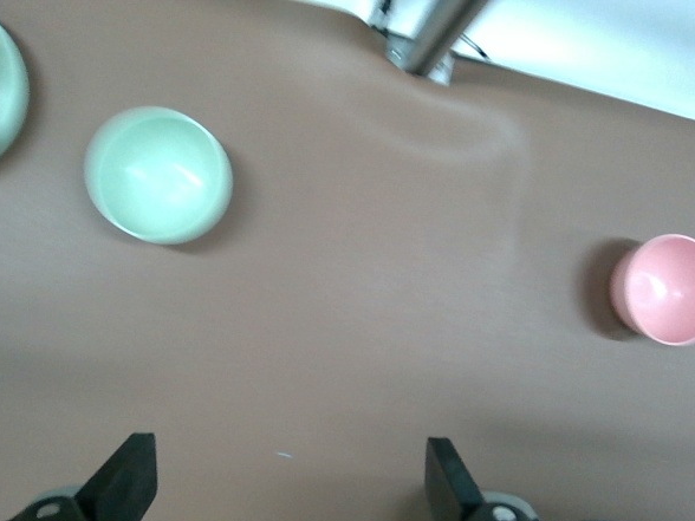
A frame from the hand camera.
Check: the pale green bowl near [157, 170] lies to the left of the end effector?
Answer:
Yes.
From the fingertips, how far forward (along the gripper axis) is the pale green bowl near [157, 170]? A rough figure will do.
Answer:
Around 0.36 m forward.
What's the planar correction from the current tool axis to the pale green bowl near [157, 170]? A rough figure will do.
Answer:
Shift 0.17 m left and 0.16 m up.
